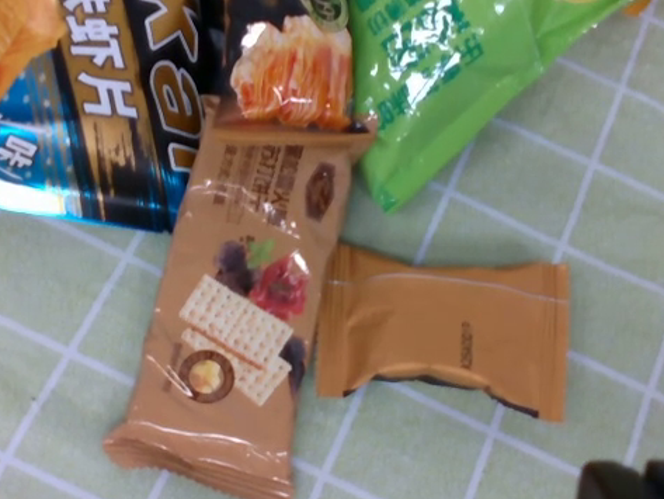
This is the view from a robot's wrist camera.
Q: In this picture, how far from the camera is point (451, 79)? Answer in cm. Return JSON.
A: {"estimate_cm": 29.2}
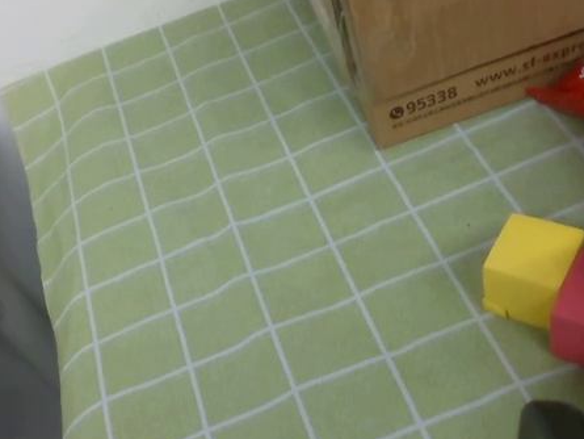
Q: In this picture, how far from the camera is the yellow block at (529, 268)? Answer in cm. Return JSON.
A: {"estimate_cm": 36.4}
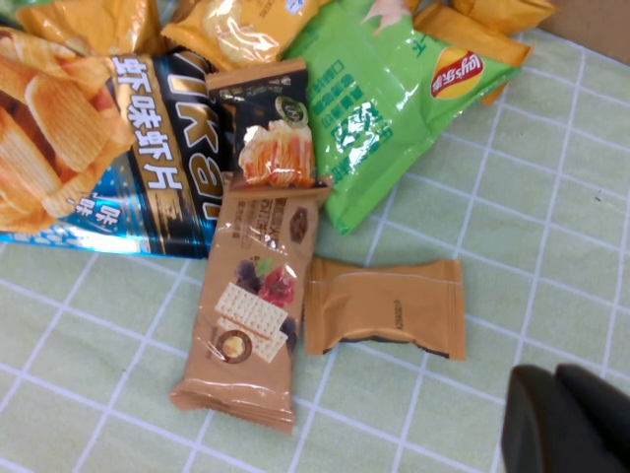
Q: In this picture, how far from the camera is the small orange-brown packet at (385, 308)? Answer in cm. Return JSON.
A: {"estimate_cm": 30.3}
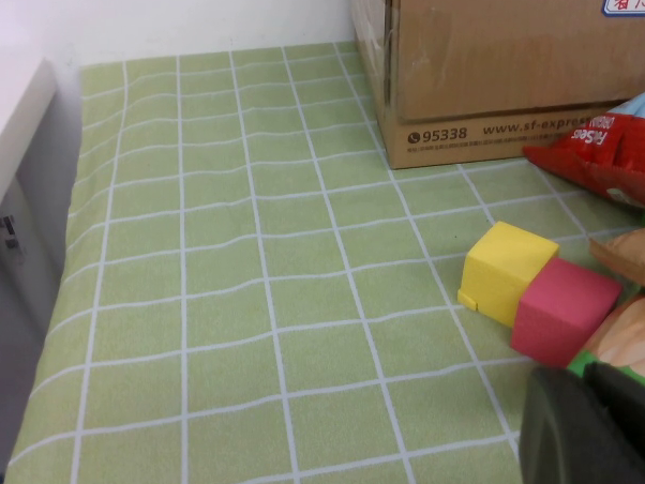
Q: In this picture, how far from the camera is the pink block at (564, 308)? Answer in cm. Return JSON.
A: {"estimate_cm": 30.4}
